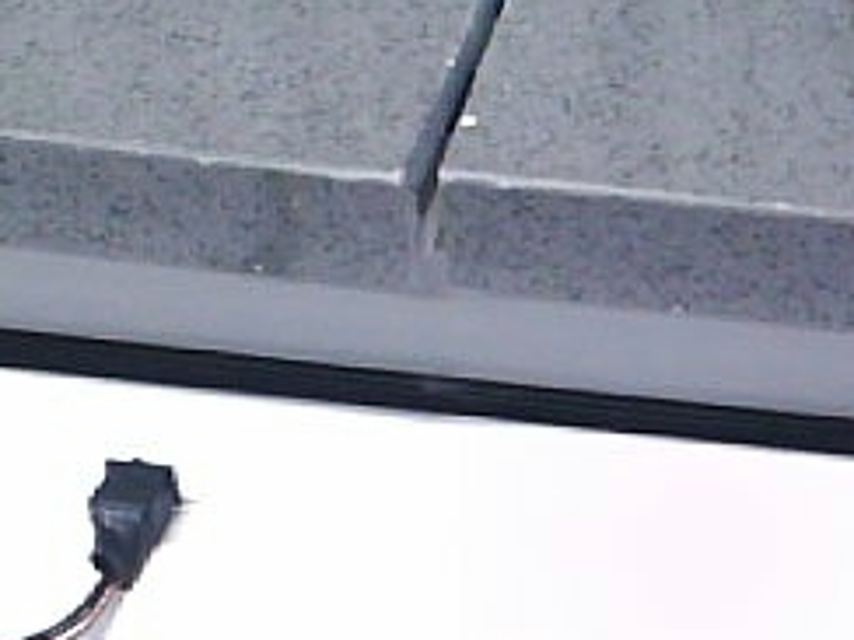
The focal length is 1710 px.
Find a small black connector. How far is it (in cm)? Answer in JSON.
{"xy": [131, 512], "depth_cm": 48.8}
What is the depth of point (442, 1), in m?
0.525
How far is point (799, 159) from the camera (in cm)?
47.4
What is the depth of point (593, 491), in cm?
51.7
